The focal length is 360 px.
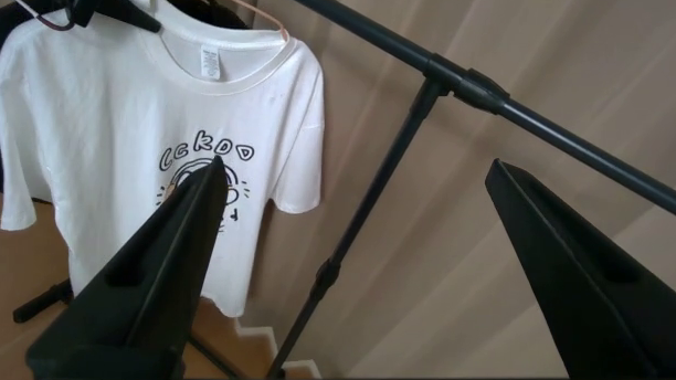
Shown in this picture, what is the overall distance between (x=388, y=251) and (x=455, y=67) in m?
0.545

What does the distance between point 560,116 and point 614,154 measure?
95 millimetres

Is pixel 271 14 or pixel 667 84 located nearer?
pixel 667 84

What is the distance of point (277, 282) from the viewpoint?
114.7 centimetres

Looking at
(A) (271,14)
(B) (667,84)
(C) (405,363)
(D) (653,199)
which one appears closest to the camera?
(D) (653,199)

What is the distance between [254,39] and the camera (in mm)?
545

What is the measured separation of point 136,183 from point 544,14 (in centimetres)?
69.0

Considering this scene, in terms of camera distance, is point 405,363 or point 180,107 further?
point 405,363

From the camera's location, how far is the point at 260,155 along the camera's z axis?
0.670m

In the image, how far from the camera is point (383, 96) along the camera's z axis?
684mm

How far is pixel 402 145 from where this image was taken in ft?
1.482

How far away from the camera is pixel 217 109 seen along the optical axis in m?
0.610

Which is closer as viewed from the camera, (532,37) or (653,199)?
(653,199)

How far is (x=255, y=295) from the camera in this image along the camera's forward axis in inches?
48.74

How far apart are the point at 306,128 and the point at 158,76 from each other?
26.3 centimetres

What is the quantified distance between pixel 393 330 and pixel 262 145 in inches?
24.29

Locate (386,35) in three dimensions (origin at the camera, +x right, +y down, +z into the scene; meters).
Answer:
(0.053, -0.170, 0.393)

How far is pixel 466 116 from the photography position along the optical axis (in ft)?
2.049

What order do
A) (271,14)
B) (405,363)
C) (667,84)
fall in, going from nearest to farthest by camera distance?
(667,84), (271,14), (405,363)

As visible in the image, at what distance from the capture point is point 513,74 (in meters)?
0.558

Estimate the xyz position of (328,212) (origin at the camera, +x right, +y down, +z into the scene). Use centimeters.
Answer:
(-2.3, 5.8, 89.4)

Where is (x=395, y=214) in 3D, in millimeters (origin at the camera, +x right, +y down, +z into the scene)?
(129, 56, 790)

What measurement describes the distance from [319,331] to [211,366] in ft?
1.231
